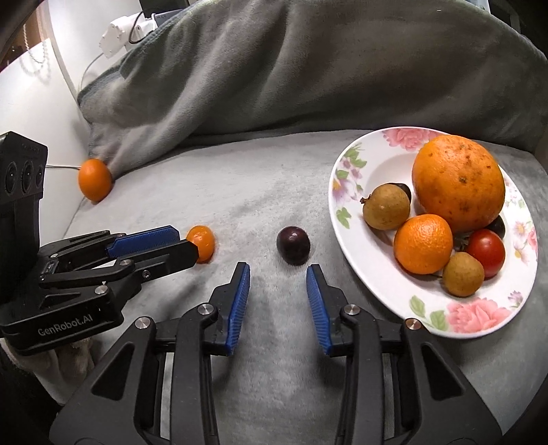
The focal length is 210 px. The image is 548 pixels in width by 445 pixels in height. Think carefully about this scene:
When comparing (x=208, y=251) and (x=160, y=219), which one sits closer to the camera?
(x=208, y=251)

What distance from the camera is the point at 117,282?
0.260 ft

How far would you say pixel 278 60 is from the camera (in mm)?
171

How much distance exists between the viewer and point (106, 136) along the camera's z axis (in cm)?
27.2

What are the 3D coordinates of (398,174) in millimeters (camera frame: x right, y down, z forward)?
(102, -35, 152)

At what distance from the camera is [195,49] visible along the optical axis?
175mm

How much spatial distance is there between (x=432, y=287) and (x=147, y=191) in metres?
0.305

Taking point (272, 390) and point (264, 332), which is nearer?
point (272, 390)

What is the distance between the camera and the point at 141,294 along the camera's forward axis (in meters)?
0.143

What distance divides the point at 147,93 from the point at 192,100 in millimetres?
78

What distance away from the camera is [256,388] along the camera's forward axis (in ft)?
0.287

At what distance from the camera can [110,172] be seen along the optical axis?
285 mm

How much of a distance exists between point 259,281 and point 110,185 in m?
0.328

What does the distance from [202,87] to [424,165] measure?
0.229 meters

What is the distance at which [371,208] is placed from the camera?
0.111m

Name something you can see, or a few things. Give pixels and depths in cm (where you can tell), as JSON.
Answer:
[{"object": "kumquat", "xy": [202, 241], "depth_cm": 14.6}, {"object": "dark plum", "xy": [293, 245], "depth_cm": 12.7}, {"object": "bunched grey blanket", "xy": [291, 68], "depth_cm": 17.3}, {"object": "floral plate", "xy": [394, 288], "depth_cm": 8.8}, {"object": "loose orange", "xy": [94, 180]}]

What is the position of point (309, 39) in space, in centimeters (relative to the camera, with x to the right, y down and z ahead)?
(3.2, -16.7, 14.6)

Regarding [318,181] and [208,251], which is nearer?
[208,251]
